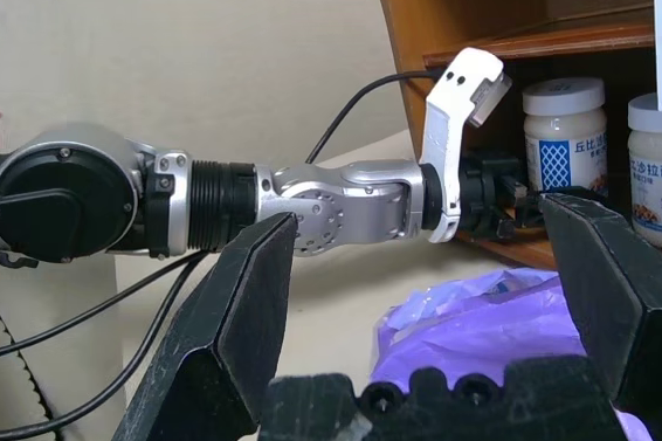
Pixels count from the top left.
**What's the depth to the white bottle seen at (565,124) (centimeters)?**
About 29cm.

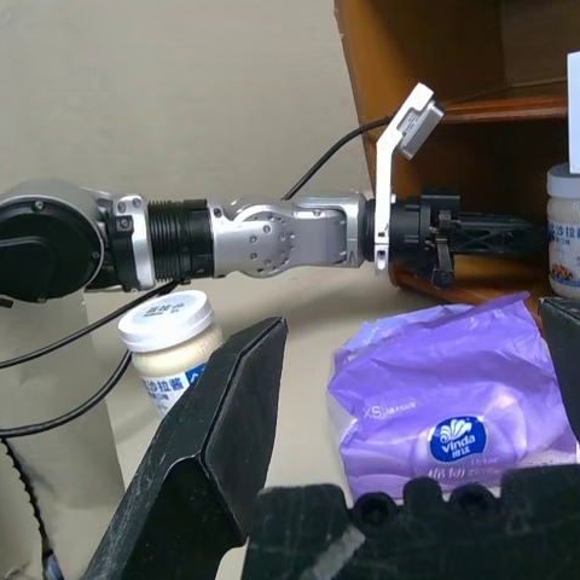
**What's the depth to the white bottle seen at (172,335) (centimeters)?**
About 27cm.

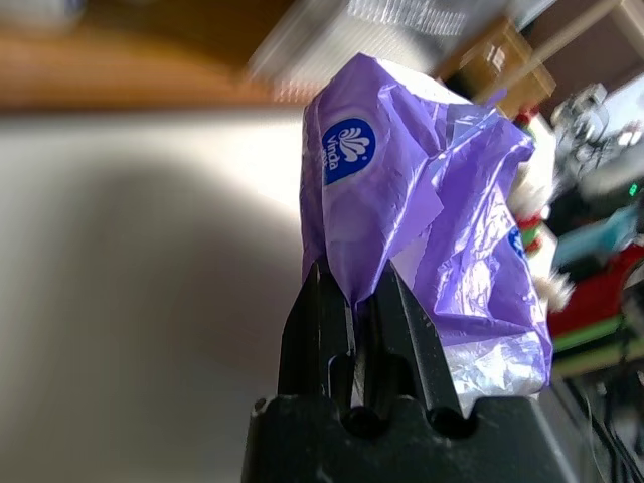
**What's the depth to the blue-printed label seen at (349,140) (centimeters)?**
About 10cm.

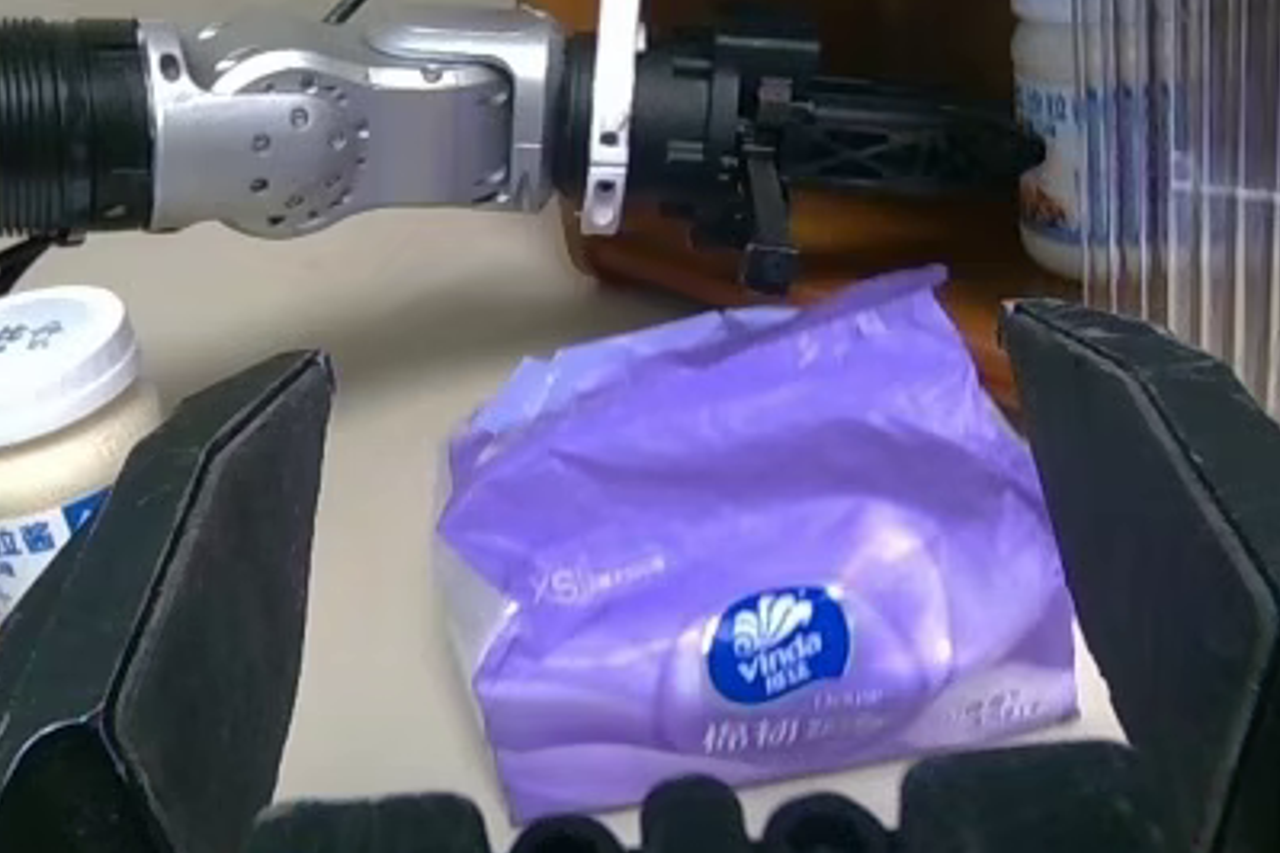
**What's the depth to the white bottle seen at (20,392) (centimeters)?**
About 27cm.

